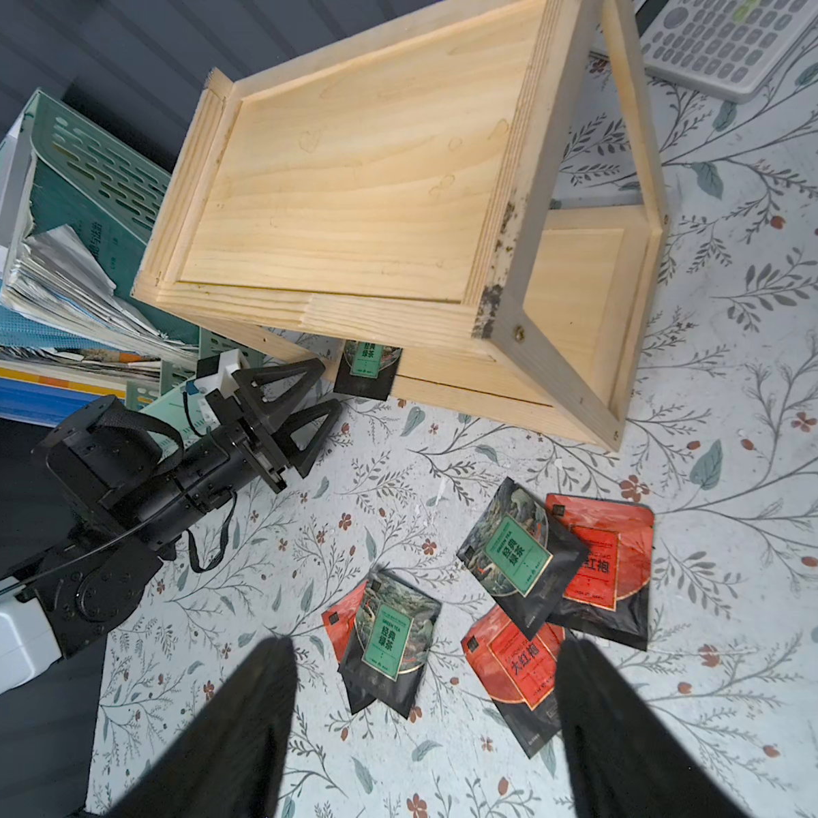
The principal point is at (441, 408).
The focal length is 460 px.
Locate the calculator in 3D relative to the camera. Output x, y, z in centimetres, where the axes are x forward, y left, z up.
(37.3, -23.4, 27.0)
